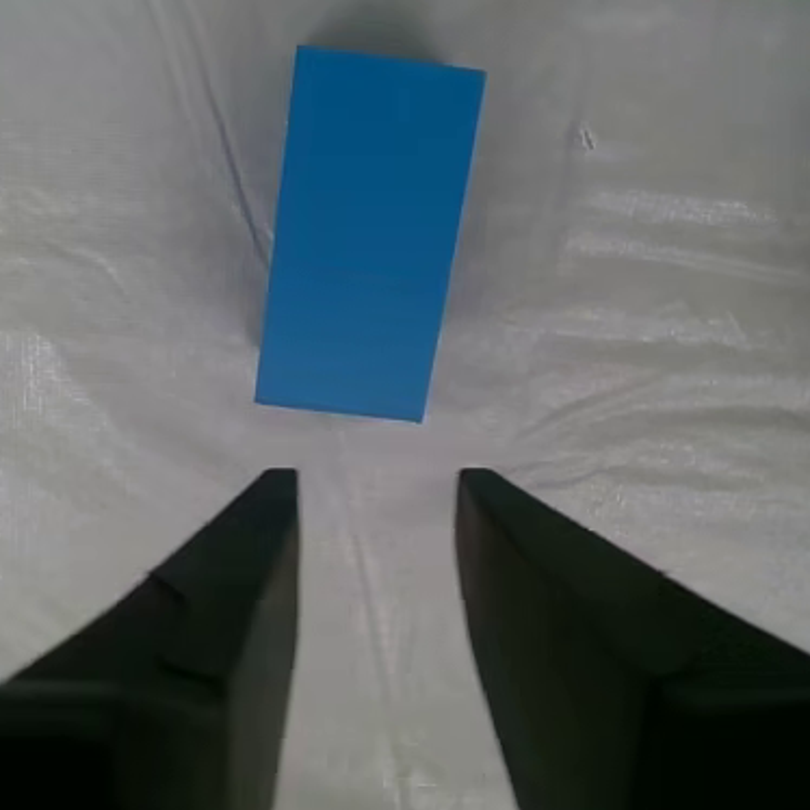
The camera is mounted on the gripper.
Measure longest side of the blue block at (380, 128). A rough figure will do. Don't use digits.
=> Seventy-eight millimetres.
The blue block at (380, 128) width? A rough figure will do. Don't use digits.
=> Thirty-nine millimetres.
Find the distance between the blue block at (380, 128) and the camera. A rough figure will do. Don't use digits.
=> One hundred seventy-nine millimetres.
